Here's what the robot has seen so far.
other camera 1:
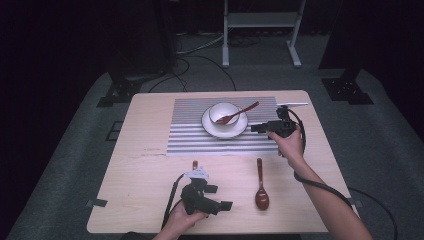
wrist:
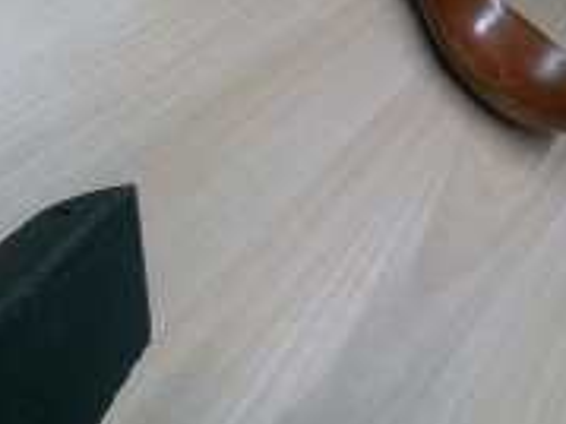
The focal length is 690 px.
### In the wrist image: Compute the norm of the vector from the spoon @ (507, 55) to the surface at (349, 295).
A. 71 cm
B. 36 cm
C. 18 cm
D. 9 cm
D

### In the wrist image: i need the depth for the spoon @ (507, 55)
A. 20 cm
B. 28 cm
A

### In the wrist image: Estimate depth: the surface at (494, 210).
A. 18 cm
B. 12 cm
A

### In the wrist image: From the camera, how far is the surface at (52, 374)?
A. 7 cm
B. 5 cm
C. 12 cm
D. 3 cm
A

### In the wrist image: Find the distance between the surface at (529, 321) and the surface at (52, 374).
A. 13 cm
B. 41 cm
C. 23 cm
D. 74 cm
A

